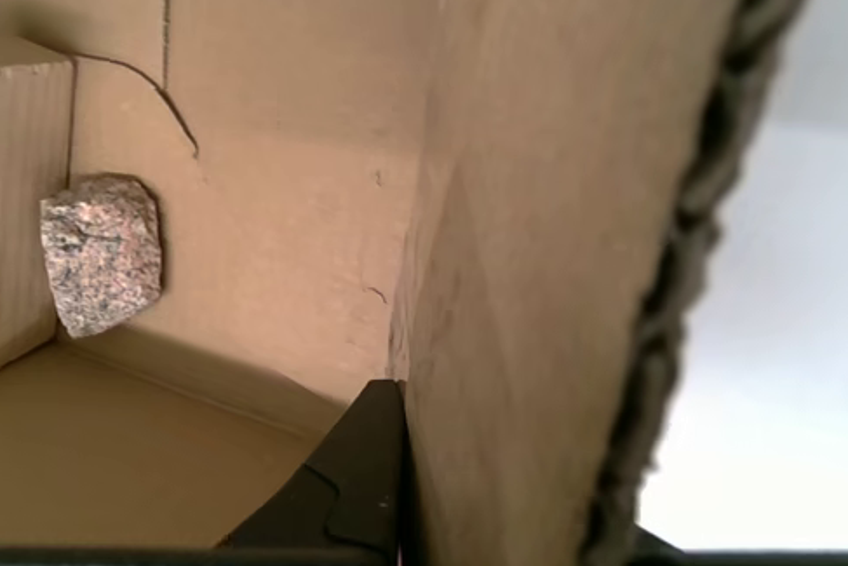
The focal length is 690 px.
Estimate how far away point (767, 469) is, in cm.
19.6
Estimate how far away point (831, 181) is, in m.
0.17
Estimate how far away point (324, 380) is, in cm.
24.9
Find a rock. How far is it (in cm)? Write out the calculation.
Location: (101, 248)
Edges: (91, 179), (116, 325)
Span in the image = sqrt((116 - 91)^2 + (325 - 179)^2) = 148 px
Real span: about 5.4 cm
Distance from the camera = focal length * real span / span in the image = 690 * 5.4 / 148 = 25.2 cm
